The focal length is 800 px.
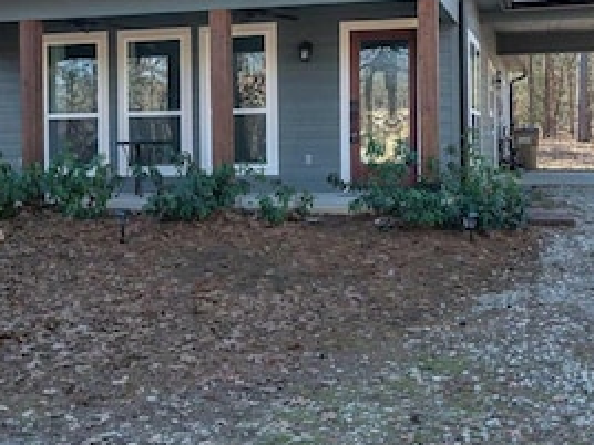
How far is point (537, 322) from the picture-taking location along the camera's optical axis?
571 centimetres

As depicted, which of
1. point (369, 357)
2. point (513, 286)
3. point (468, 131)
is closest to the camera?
point (369, 357)

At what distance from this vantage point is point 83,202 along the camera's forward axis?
884 centimetres

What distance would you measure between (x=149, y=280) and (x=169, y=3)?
3.61 meters

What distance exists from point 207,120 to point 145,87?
43.3 inches

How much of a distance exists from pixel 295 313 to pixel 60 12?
5339 millimetres

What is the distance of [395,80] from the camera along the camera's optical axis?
34.6 ft

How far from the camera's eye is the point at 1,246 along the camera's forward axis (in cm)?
782

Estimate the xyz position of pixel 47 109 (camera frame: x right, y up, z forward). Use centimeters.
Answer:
(-359, 164, 1137)

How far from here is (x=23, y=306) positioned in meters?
6.23

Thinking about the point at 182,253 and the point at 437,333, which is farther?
the point at 182,253

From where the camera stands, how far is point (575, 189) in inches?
446

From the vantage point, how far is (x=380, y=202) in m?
8.22

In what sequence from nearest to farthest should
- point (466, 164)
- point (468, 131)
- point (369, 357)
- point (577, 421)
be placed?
point (577, 421) < point (369, 357) < point (466, 164) < point (468, 131)

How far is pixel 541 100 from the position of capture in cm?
3354

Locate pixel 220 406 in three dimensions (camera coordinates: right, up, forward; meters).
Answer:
(-0.42, -0.99, 4.49)

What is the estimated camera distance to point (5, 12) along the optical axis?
9.42 meters

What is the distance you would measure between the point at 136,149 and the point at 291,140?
2221 millimetres

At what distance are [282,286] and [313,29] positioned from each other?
511cm

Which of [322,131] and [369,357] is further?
[322,131]

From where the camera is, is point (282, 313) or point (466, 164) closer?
point (282, 313)

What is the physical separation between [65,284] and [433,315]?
304 centimetres

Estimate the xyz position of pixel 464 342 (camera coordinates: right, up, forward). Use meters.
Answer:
(1.11, -0.78, 5.37)
